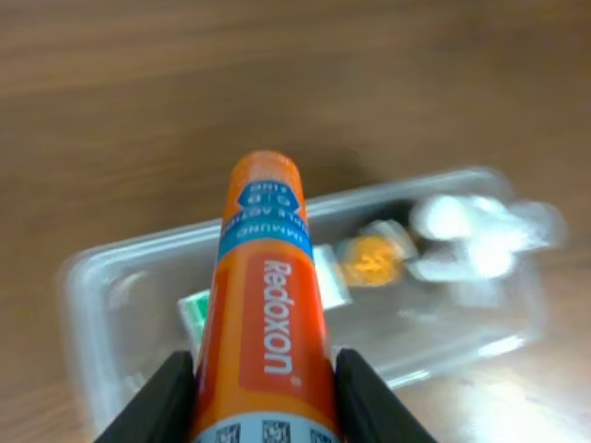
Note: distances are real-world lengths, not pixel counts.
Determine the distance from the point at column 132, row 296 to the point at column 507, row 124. 403 mm
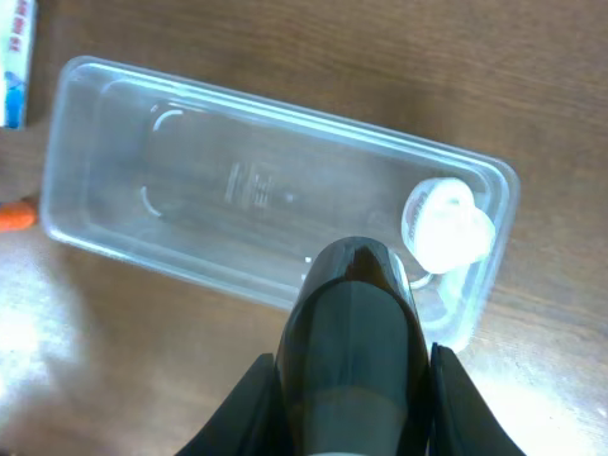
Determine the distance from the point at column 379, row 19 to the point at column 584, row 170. 216 mm
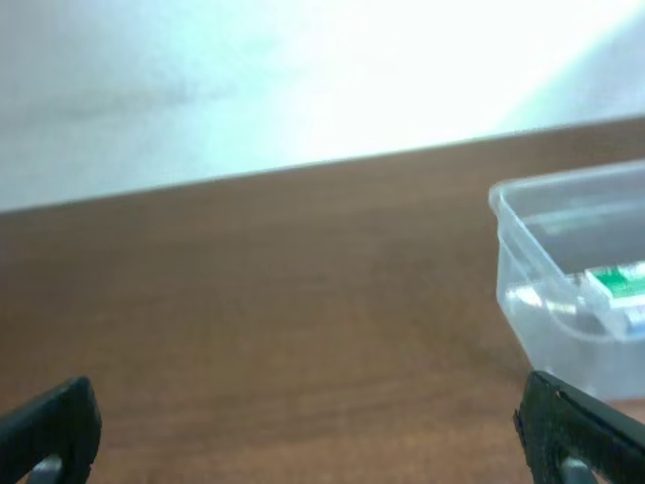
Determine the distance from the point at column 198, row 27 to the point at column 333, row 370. 439 mm
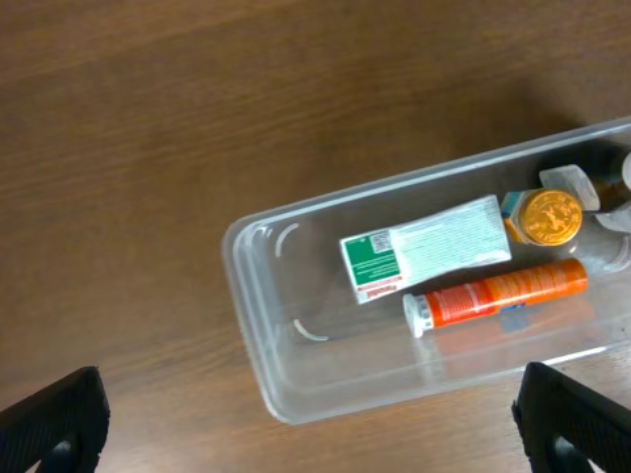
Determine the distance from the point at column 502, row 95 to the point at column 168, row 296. 318 mm
